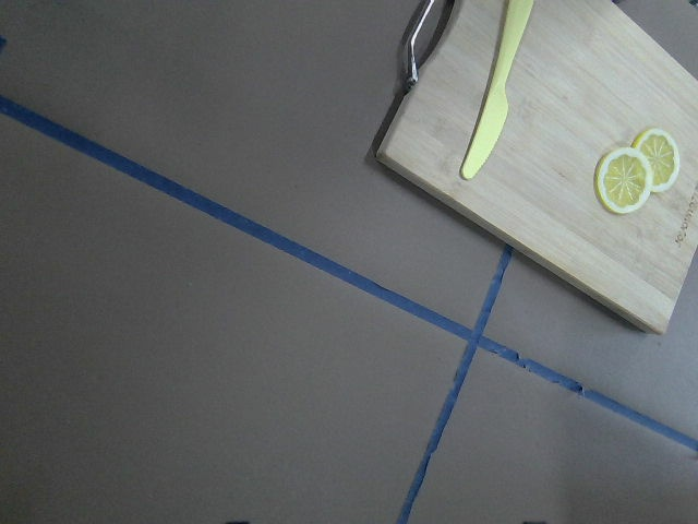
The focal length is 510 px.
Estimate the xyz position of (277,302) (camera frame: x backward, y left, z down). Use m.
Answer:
(-0.375, 0.053, 0.028)

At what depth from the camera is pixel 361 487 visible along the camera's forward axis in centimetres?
40.0

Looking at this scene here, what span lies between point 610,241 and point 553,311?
0.269 feet

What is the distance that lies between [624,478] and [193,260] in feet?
1.482

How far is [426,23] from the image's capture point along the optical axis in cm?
40.7

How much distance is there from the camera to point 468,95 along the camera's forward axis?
408 mm

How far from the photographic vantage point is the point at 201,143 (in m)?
0.354

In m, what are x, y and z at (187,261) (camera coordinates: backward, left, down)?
(-0.353, 0.113, -0.002)

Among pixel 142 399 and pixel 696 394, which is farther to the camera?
pixel 696 394

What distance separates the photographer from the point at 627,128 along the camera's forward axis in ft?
1.518

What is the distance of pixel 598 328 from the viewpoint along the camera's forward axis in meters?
0.476

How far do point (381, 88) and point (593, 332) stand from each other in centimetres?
29.6

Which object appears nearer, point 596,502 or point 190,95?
point 190,95

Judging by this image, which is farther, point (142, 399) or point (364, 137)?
point (364, 137)

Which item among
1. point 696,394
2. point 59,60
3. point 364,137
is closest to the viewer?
point 59,60

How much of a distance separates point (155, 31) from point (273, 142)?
0.348ft

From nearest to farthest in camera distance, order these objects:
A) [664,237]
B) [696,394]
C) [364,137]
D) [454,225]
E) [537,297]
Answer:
[364,137] → [454,225] → [537,297] → [664,237] → [696,394]

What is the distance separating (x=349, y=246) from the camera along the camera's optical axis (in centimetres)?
39.2

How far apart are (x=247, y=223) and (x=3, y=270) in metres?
0.155

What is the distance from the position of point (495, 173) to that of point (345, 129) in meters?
0.130

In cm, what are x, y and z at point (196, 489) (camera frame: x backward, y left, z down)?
(-35.8, 10.8, 15.9)

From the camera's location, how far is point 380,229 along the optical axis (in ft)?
1.313

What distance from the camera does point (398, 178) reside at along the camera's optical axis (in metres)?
0.405
